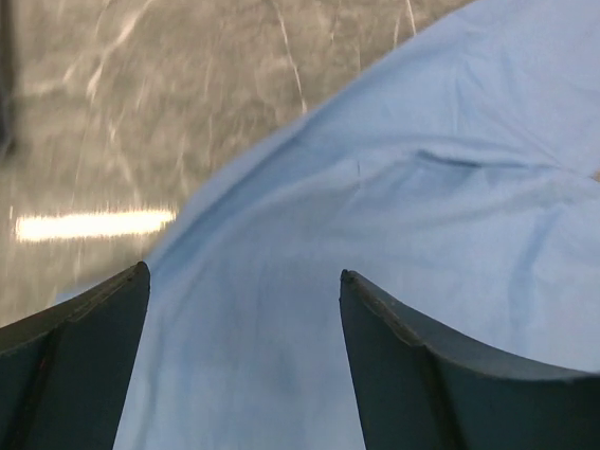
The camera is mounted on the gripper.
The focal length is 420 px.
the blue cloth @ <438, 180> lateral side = Right
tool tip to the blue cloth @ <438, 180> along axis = 5.6 in
